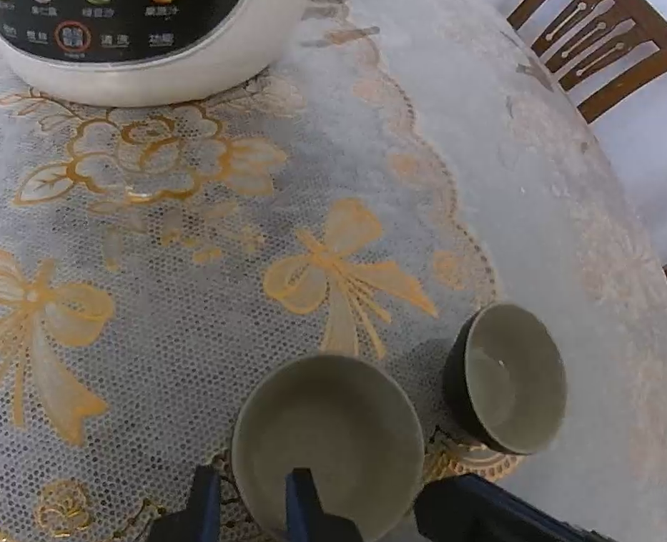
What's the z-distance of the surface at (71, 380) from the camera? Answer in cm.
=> Around 12.5 cm
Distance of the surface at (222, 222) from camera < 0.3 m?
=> Yes
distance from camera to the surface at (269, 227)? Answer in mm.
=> Around 180 mm
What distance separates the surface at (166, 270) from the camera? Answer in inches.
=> Around 6.1 in
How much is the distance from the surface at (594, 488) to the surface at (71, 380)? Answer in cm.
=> Around 25.9 cm
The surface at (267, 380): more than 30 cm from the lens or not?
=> No
